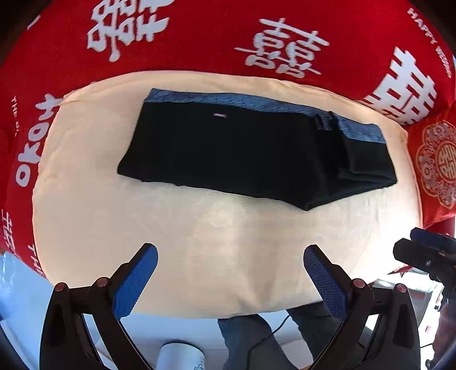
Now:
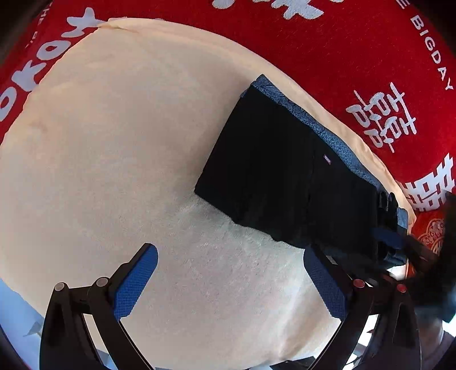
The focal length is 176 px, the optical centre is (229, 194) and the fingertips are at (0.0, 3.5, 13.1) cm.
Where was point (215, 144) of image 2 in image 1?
[128, 146]
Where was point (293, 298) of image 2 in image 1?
[229, 228]
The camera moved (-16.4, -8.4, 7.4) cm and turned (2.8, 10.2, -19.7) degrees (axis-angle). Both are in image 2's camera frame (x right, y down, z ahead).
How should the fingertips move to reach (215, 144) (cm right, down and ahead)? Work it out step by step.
Same point in image 1: (128, 146)
Lens distortion: too large to triangulate
Estimated depth ≈ 16.1 cm
Right of the camera = (x − centre x) × depth ÷ focal length = (215 − 229) × 16.1 ÷ 176 = -1.3 cm
Down from the camera = (y − centre y) × depth ÷ focal length = (144 − 194) × 16.1 ÷ 176 = -4.6 cm
Offset = (right, down, depth) − fingertips = (-1.3, -4.6, 16.1) − (0.0, 3.5, 13.1) = (-1.3, -8.1, 3.0) cm
Between the fingers? no
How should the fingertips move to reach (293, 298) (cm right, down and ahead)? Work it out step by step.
Same point in image 1: (229, 228)
Lens distortion: too large to triangulate
Estimated depth ≈ 19.3 cm
Right of the camera ≈ 8.5 cm
Down from the camera ≈ 13.9 cm
Offset = (right, down, depth) − fingertips = (8.5, 13.9, 19.3) − (0.0, 3.5, 13.1) = (8.5, 10.4, 6.2) cm
Between the fingers? no
